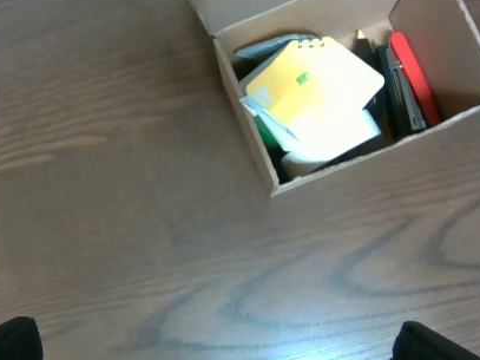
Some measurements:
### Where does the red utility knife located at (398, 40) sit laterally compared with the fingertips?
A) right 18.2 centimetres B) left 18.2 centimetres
A

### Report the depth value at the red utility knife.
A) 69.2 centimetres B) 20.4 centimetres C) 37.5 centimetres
C

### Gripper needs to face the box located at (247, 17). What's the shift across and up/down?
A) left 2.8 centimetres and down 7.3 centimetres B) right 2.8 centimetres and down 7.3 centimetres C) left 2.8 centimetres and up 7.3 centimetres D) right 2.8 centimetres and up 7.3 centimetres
D

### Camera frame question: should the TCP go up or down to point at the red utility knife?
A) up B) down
A

